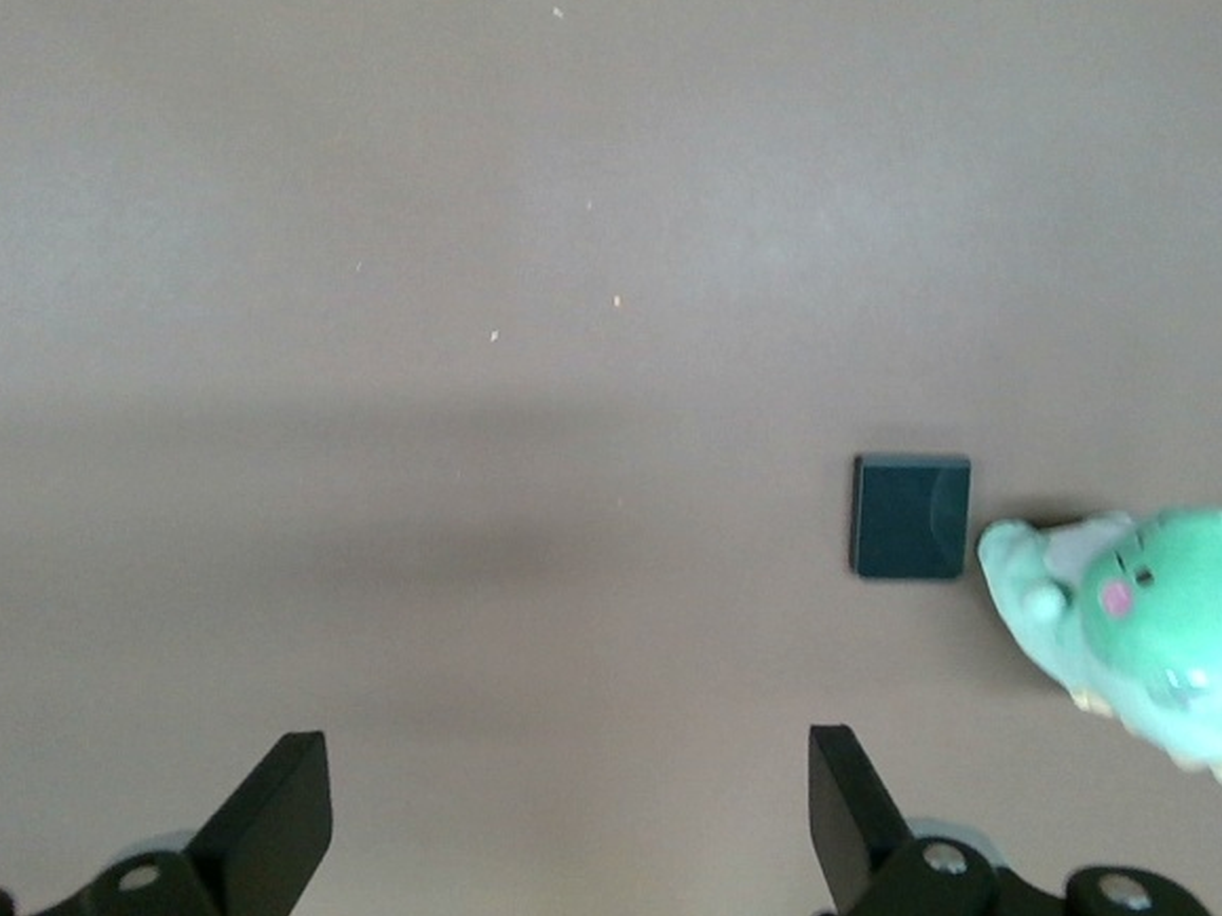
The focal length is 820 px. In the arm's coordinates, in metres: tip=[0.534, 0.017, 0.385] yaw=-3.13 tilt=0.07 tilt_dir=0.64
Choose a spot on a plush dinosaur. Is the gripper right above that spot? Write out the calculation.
Plush dinosaur: pixel (1159, 617)
Where the gripper would land: (635, 445)
Offset right in the picture: about 0.253 m
Offset up in the picture: about -0.058 m
Picture right, in the arm's axes = (cos(yaw), sin(yaw)) = (cos(-3.13), sin(-3.13)) = (-1.000, -0.012)
Picture up, in the arm's axes = (-sin(yaw), cos(yaw)) = (0.012, -1.000)
Move = offset right * picture right + offset up * picture up = 0.253 * (-1.000, -0.012) + (-0.058) * (0.012, -1.000) = (-0.254, 0.055) m
Goal = tip + move = (0.534, 0.017) + (-0.254, 0.055) = (0.280, 0.072) m
Distance to move = sqrt((-0.254)^2 + 0.055^2) = 0.260 m
Lined up (within 0.02 m)? 0.260 >= 0.02, so no
